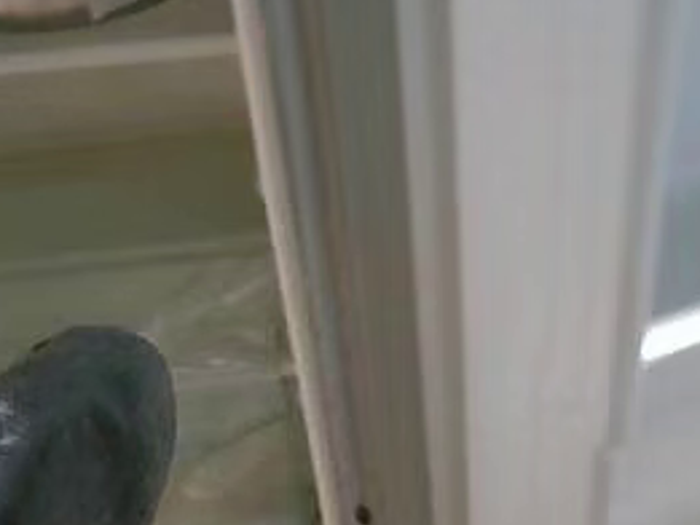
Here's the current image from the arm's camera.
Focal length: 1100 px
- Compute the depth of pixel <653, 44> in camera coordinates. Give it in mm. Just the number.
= 263
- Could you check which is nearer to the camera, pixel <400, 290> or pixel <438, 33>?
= pixel <438, 33>
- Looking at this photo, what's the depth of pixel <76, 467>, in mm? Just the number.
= 78
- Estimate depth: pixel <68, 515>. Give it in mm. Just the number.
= 76
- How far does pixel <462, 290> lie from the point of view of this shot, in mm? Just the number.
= 364
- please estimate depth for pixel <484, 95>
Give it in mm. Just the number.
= 314
